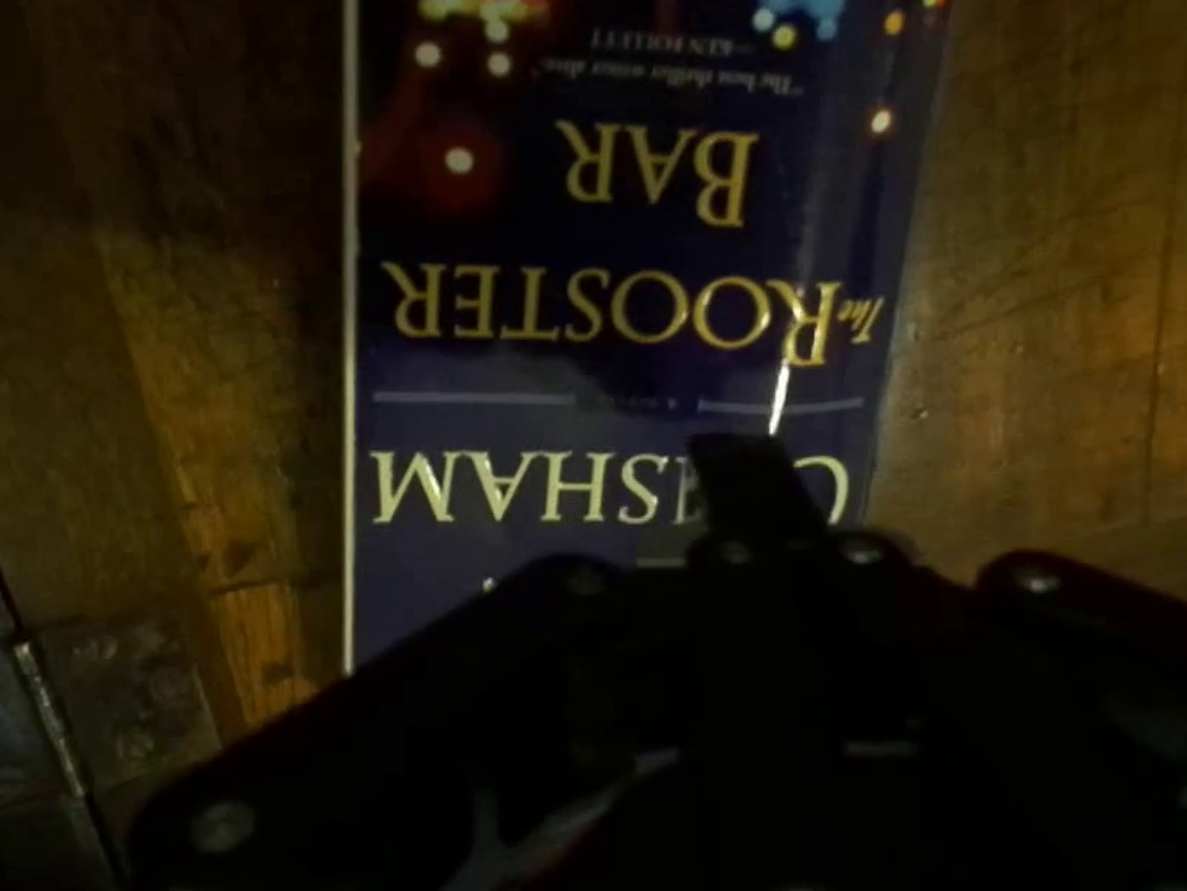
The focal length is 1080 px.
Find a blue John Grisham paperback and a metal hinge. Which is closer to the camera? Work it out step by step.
Blue John Grisham paperback: pixel (657, 2), depth ≈ 17.2 cm
Metal hinge: pixel (65, 712), depth ≈ 23.2 cm
Comparison: 17.2 < 23.2
Closer to the camera: blue John Grisham paperback
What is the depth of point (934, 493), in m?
0.255
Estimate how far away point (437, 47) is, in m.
0.171
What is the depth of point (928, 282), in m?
0.237
